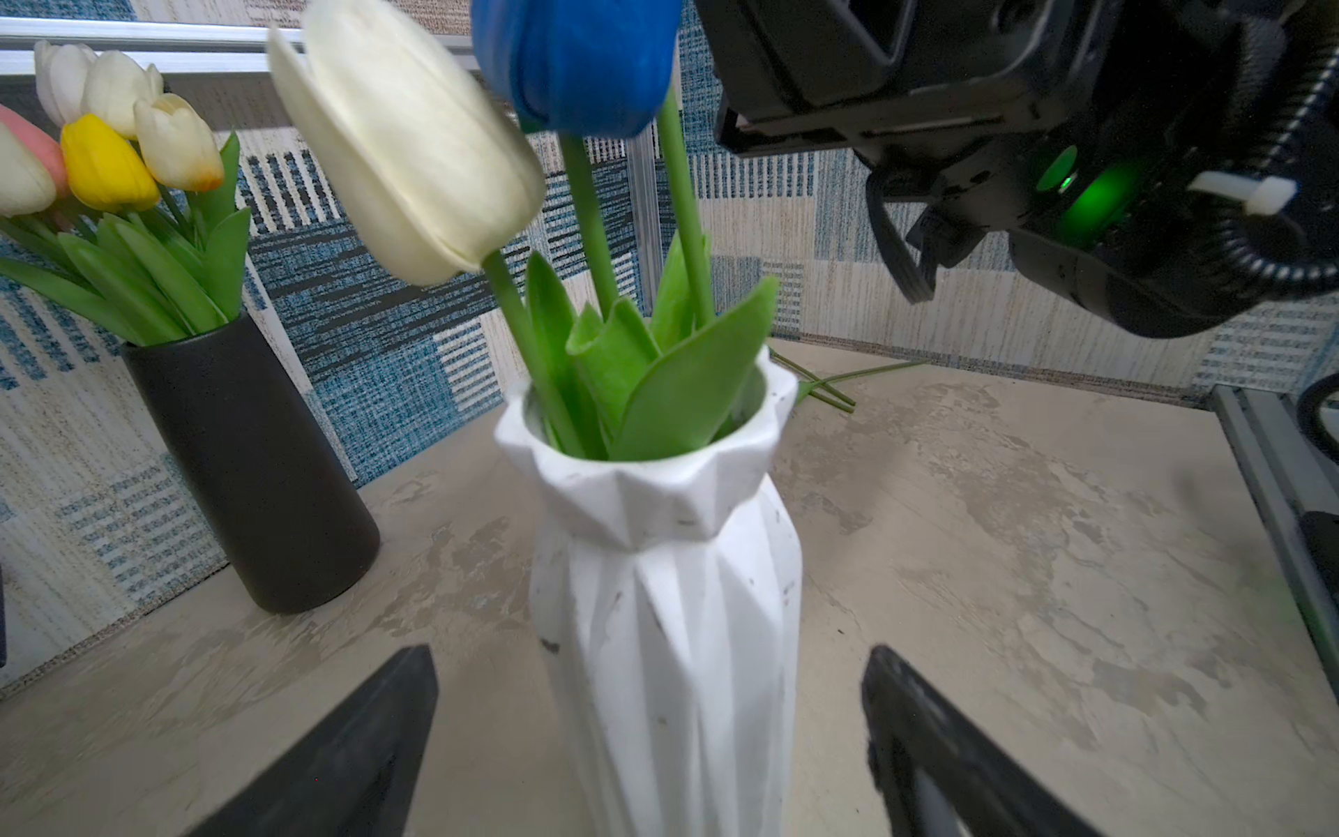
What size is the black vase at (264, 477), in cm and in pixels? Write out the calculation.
Real size ≈ 20.9 cm
Edges: (184, 339), (334, 596)
Size in pixels = sqrt((334 - 184)^2 + (596 - 339)^2) = 298 px
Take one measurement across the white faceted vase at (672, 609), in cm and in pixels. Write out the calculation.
Real size ≈ 7.3 cm
Edges: (537, 634), (800, 587)
Size in pixels = sqrt((800 - 537)^2 + (634 - 587)^2) = 267 px
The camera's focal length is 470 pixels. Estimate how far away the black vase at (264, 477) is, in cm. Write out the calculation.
Distance = focal length * real size / size in pixels = 470 * 20.9 / 298 = 33.0 cm
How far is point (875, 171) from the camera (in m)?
0.155
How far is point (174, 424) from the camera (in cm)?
30.6
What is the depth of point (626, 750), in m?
0.118
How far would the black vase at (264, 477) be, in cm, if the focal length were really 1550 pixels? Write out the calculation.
Distance = focal length * real size / size in pixels = 1550 * 20.9 / 298 = 108.7 cm
